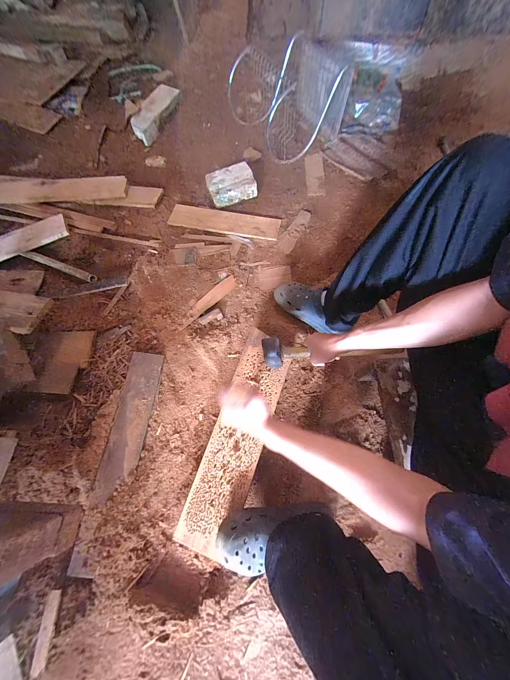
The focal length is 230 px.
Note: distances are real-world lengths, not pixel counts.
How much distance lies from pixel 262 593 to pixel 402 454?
1.339 ft

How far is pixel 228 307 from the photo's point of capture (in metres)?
0.746

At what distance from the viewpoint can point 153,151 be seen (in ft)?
3.707

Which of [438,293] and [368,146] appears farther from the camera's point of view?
[368,146]

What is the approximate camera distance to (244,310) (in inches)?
28.68

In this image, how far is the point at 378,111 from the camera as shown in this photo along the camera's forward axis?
1.103 meters

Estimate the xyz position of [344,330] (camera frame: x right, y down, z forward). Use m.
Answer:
(0.258, -0.027, 0.672)

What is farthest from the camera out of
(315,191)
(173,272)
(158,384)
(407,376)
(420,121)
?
(420,121)

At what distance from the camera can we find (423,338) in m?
0.377

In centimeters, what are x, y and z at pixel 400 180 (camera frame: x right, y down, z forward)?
(62.1, -68.0, 98.8)

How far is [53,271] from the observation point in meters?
0.771

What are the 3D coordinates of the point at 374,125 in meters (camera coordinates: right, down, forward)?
(0.556, -1.002, 1.083)

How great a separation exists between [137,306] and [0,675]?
0.771 meters

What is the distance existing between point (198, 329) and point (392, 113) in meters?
1.396

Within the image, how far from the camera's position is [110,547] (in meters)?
0.464

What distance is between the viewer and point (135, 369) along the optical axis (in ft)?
2.065

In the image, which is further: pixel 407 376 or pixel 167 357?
pixel 167 357

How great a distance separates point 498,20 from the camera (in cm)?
118.0

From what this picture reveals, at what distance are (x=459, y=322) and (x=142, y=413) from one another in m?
0.678

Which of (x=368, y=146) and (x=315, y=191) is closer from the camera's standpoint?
(x=315, y=191)

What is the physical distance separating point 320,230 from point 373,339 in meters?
0.590

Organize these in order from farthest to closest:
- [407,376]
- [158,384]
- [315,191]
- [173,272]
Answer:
1. [315,191]
2. [173,272]
3. [158,384]
4. [407,376]

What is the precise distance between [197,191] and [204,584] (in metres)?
1.260
